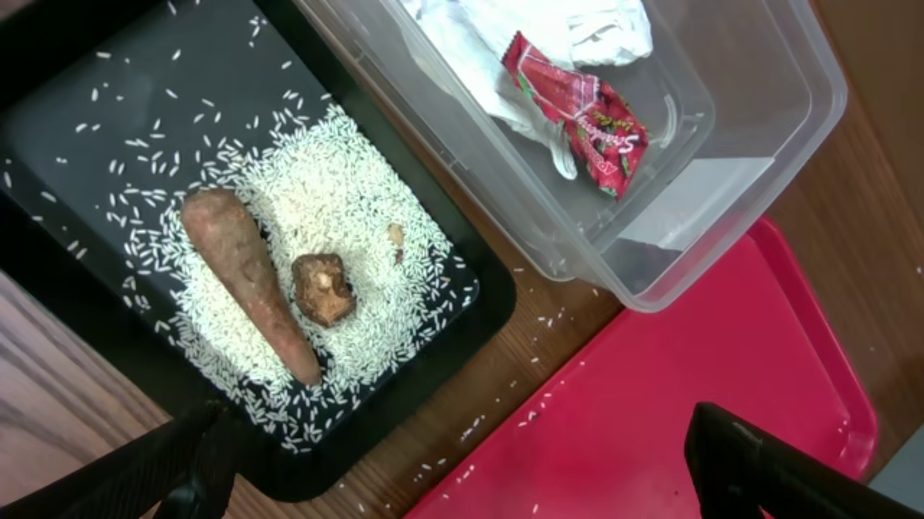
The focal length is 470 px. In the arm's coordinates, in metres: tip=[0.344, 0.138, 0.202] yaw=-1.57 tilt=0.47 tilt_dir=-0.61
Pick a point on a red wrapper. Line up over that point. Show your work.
Red wrapper: at (579, 101)
Going straight down, the gripper lands at: (366, 288)
Gap right in the image ≈ 0.130 m
Gap up in the image ≈ 0.121 m
Image right, in the arm's axes = (cos(yaw), sin(yaw)) = (cos(-1.57), sin(-1.57)) = (0.001, -1.000)
Image up, in the arm's axes = (-sin(yaw), cos(yaw)) = (1.000, 0.001)
Move = gap right × image right + gap up × image up = 0.130 × (0.001, -1.000) + 0.121 × (1.000, 0.001) = (0.121, -0.130) m
Target = tip + move = (0.344, 0.138) + (0.121, -0.130) = (0.465, 0.008) m
Length of the move = √(0.121² + (-0.130)²) = 0.178 m
Already lined up (within 0.02 m)? 0.178 ≥ 0.02, so no
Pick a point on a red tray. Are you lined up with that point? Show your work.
Red tray: at (739, 351)
Going straight down, the gripper lands at: (366, 288)
Gap right in the image ≈ 0.309 m
Gap up in the image ≈ -0.061 m
Image right, in the arm's axes = (cos(yaw), sin(yaw)) = (cos(-1.57), sin(-1.57)) = (0.001, -1.000)
Image up, in the arm's axes = (-sin(yaw), cos(yaw)) = (1.000, 0.001)
Move = gap right × image right + gap up × image up = 0.309 × (0.001, -1.000) + (-0.061) × (1.000, 0.001) = (-0.061, -0.309) m
Target = tip + move = (0.344, 0.138) + (-0.061, -0.309) = (0.283, -0.171) m
Length of the move = √((-0.061)² + (-0.309)²) = 0.315 m
Lined up (within 0.02 m)? 0.315 ≥ 0.02, so no
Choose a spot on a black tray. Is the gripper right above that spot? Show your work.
Black tray: at (55, 30)
Going straight down, the gripper lands at: (366, 288)
Gap right in the image ≈ -0.148 m
Gap up in the image ≈ 0.131 m
Image right, in the arm's axes = (cos(yaw), sin(yaw)) = (cos(-1.57), sin(-1.57)) = (0.001, -1.000)
Image up, in the arm's axes = (-sin(yaw), cos(yaw)) = (1.000, 0.001)
Move = gap right × image right + gap up × image up = -0.148 × (0.001, -1.000) + 0.131 × (1.000, 0.001) = (0.131, 0.148) m
Target = tip + move = (0.344, 0.138) + (0.131, 0.148) = (0.475, 0.286) m
Length of the move = √(0.131² + 0.148²) = 0.198 m
Lined up (within 0.02 m)? 0.198 ≥ 0.02, so no
